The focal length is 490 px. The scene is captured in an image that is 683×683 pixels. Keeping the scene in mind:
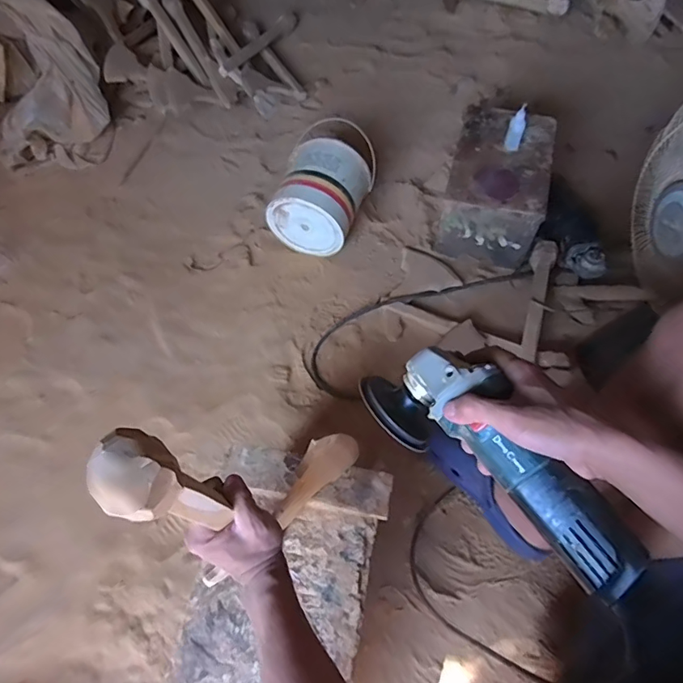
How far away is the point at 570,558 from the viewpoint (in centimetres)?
40.3

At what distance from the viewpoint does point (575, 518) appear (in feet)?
1.320

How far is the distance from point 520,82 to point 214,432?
4.304 feet

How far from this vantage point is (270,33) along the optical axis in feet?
4.589

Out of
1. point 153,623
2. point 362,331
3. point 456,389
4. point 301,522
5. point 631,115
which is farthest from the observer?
point 631,115

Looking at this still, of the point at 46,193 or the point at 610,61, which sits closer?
the point at 46,193

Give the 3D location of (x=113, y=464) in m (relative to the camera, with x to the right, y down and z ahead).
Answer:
(-0.141, 0.076, 0.296)

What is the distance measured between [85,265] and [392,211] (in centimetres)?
72.6

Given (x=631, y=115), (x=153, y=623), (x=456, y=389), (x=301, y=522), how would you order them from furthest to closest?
1. (x=631, y=115)
2. (x=153, y=623)
3. (x=301, y=522)
4. (x=456, y=389)

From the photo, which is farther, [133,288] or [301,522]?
[133,288]

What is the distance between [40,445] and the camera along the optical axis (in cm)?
87.2

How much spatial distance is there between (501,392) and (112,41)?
4.422ft

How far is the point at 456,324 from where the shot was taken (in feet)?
3.195

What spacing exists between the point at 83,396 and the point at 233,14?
49.82 inches

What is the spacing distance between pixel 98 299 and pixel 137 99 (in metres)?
0.658

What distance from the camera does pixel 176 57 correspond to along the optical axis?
1316 millimetres

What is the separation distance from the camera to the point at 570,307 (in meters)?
1.025

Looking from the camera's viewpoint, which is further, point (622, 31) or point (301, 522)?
point (622, 31)

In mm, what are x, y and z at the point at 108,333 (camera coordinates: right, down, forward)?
(-484, -16, 995)

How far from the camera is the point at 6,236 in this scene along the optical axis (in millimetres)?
1118

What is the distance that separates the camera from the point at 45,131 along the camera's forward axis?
46.30 inches

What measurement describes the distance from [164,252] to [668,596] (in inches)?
41.66

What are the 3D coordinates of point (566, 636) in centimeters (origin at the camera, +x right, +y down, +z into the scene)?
(32.5, 42.7, 71.2)
